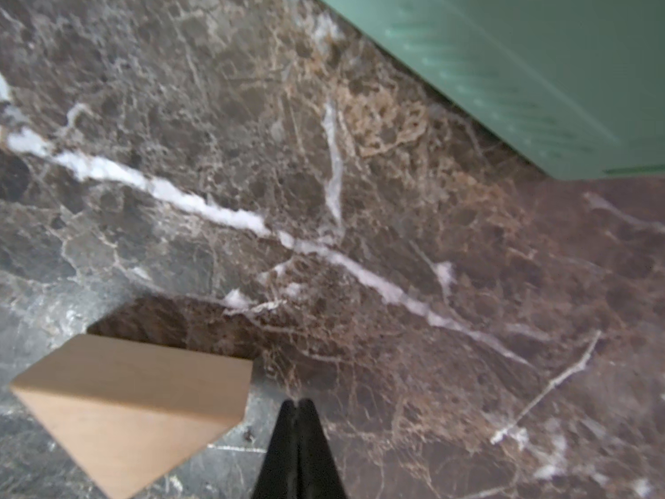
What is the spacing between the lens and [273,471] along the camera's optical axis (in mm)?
66

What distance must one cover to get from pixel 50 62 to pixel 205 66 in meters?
0.045

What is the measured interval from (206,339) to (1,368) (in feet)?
0.230

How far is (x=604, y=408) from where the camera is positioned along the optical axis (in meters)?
0.133

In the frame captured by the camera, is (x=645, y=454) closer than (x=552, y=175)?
No

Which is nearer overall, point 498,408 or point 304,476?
point 304,476

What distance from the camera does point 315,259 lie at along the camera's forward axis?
10.2cm

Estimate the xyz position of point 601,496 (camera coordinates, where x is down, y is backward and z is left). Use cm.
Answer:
(9.6, -14.0, -11.0)

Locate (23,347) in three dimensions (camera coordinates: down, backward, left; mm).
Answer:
(31, -89, 104)

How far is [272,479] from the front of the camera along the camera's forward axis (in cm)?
6.4

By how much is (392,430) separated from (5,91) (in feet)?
0.545

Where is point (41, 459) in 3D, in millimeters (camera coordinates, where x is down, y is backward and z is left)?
(71, -97, 105)

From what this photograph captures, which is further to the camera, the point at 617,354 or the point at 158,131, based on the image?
the point at 617,354

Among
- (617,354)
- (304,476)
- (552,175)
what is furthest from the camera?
(617,354)

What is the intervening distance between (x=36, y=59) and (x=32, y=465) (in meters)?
0.129

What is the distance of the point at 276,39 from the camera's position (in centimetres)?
8.9

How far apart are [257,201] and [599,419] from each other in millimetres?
155

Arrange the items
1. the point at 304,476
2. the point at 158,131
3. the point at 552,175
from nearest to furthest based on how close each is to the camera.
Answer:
1. the point at 304,476
2. the point at 158,131
3. the point at 552,175

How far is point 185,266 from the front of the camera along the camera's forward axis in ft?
0.311

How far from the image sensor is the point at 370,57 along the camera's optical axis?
0.095 metres

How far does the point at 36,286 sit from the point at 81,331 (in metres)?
0.020

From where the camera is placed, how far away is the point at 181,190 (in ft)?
0.298

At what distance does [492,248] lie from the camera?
113mm
